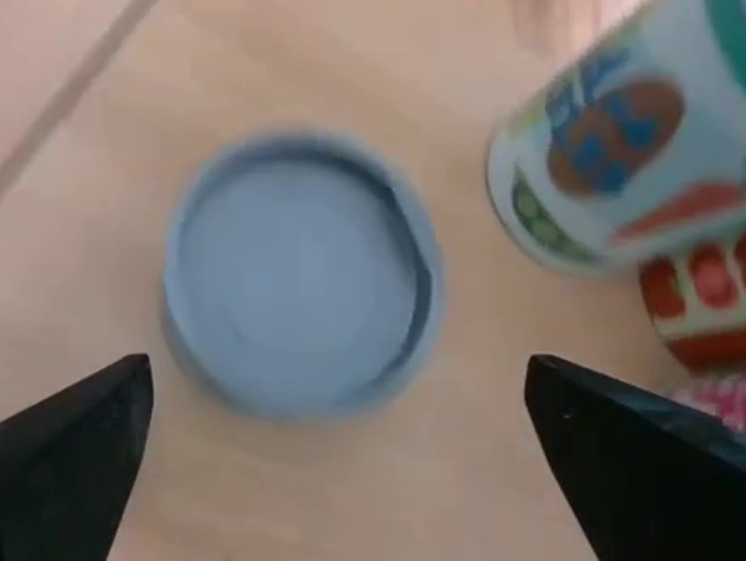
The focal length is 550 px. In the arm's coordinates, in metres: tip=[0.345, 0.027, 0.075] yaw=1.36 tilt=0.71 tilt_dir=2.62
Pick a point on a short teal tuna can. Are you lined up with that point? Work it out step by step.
Short teal tuna can: pixel (300, 277)
Going straight down, the gripper lands at: (318, 386)
Gap right in the image ~ -0.004 m
Gap up in the image ~ 0.026 m
Image right, in the arm's axes = (cos(yaw), sin(yaw)) = (cos(1.36), sin(1.36)) = (0.209, 0.978)
Image up, in the arm's axes = (-sin(yaw), cos(yaw)) = (-0.978, 0.209)
Move = gap right * image right + gap up * image up = -0.004 * (0.209, 0.978) + 0.026 * (-0.978, 0.209) = (-0.026, 0.002) m
New position = tip + move = (0.345, 0.027) + (-0.026, 0.002) = (0.319, 0.029) m
Distance to move = sqrt((-0.026)**2 + 0.002**2) = 0.026 m
Lined up (within 0.02 m)? 0.026 >= 0.02, so no
